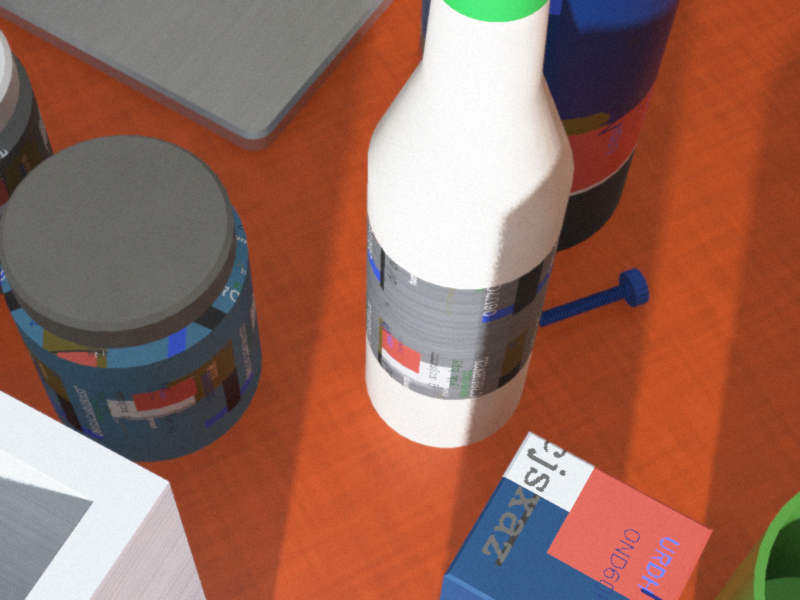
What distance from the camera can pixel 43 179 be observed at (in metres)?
0.433

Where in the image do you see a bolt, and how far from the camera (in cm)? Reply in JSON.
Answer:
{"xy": [625, 290], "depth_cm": 52.4}

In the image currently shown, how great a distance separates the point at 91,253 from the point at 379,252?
0.294 ft

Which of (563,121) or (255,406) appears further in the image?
(255,406)

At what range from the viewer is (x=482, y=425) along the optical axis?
0.489 meters

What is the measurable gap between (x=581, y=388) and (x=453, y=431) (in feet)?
0.188

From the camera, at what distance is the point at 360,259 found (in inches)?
21.22

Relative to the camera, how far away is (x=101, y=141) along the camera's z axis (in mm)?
441

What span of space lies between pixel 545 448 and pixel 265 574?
0.659 feet

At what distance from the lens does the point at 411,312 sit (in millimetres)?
421

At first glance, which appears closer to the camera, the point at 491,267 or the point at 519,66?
the point at 519,66

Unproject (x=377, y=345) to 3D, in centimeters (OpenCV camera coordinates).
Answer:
(-0.8, 1.5, 46.2)

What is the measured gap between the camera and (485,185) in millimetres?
366

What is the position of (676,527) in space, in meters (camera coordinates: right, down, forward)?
(0.059, 0.049, 0.291)

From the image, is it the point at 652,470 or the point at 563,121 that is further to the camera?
the point at 652,470

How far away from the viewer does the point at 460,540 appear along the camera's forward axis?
0.482 metres

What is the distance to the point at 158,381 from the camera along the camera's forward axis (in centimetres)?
43.5

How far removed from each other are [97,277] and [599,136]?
7.19 inches
